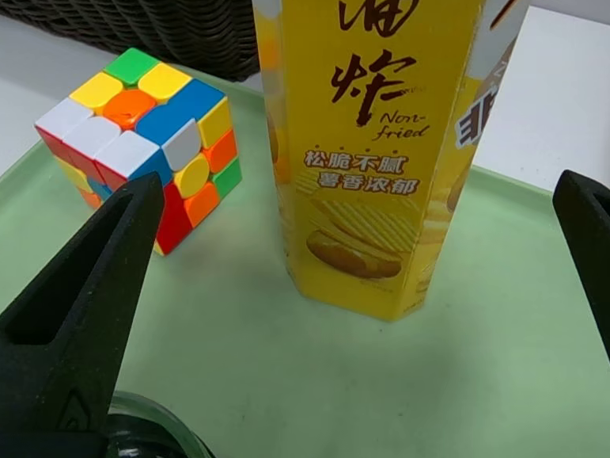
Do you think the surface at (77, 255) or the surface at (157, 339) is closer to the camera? The surface at (77, 255)
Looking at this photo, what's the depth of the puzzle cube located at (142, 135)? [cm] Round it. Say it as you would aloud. Twenty centimetres
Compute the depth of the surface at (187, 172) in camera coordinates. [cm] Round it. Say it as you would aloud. Twenty-one centimetres
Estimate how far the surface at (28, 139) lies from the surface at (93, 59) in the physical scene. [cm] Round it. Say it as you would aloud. Seven centimetres
